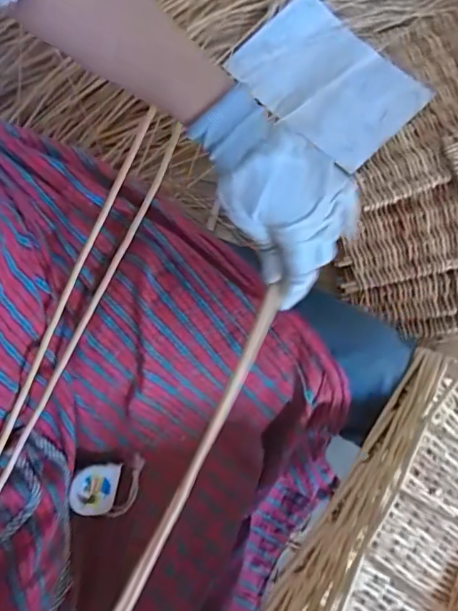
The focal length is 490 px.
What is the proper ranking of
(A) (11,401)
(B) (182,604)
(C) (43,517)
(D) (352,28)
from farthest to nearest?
(D) (352,28), (B) (182,604), (C) (43,517), (A) (11,401)

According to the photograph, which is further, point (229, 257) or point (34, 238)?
point (229, 257)

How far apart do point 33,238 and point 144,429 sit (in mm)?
221

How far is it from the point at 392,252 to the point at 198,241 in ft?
1.441

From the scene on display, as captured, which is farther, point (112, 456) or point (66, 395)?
point (112, 456)

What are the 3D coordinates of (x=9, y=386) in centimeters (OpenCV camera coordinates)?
(-18.3, 6.7, 41.6)

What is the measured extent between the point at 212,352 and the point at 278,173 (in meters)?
0.188

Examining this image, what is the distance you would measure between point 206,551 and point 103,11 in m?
0.519

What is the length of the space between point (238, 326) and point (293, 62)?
1.986ft

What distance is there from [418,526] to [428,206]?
49.3cm

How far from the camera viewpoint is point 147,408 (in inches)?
19.78

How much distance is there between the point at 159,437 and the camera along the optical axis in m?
0.523

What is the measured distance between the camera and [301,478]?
0.747 meters

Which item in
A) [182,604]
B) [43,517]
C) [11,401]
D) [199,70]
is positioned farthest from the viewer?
[182,604]

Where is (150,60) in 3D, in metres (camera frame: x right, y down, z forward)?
(-0.058, -0.183, 0.356)

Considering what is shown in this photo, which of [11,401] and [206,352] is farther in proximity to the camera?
[206,352]

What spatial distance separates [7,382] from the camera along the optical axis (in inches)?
16.26

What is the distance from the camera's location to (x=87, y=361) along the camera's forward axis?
48.2 centimetres

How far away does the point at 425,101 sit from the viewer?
844mm

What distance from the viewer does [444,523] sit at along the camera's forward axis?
610 millimetres

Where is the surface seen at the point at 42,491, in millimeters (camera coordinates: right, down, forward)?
(-171, 169, 461)

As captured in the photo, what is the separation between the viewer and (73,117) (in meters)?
0.817

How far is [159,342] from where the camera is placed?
0.473 metres
